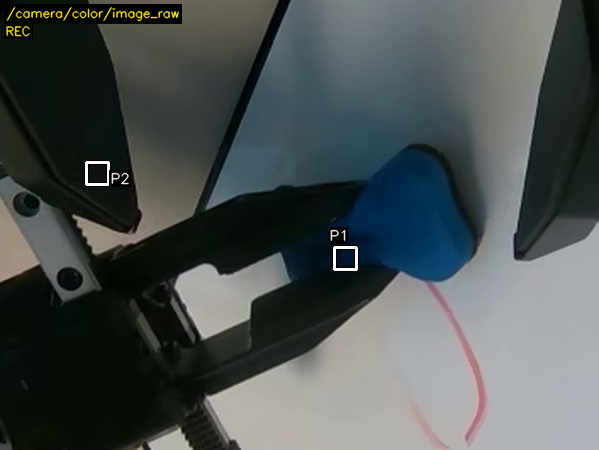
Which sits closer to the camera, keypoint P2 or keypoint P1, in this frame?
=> keypoint P2
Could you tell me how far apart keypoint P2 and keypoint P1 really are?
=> 12.3 centimeters
